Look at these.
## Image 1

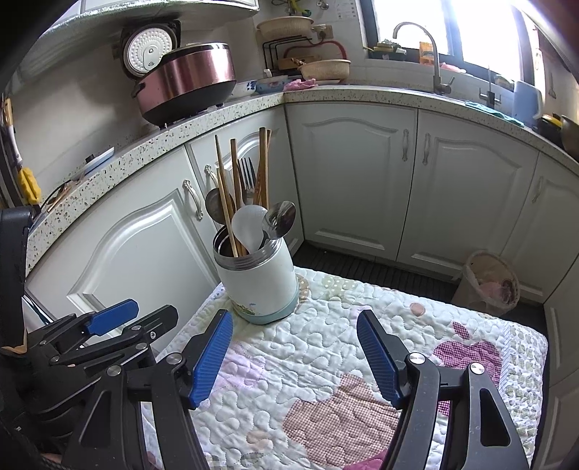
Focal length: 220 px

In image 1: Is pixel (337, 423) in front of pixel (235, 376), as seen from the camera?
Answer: Yes.
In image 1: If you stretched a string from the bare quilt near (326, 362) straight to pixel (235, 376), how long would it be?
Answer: 0.120 m.
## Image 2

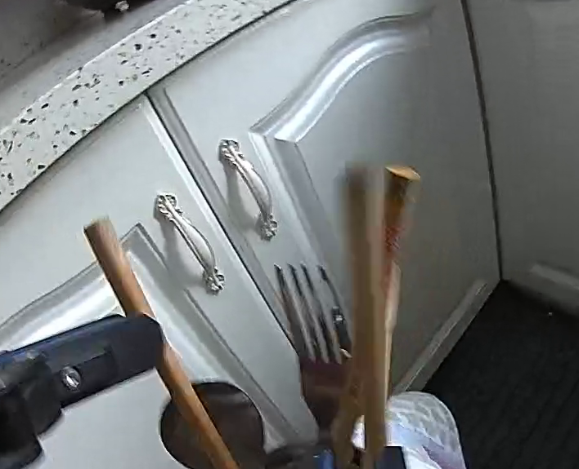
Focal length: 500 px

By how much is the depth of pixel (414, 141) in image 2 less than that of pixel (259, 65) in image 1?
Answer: 0.214 m.
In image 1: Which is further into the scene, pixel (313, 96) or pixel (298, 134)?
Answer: Pixel (298, 134).
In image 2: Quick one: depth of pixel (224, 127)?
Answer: 0.412 m.
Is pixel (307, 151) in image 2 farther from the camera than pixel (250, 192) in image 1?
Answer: Yes.
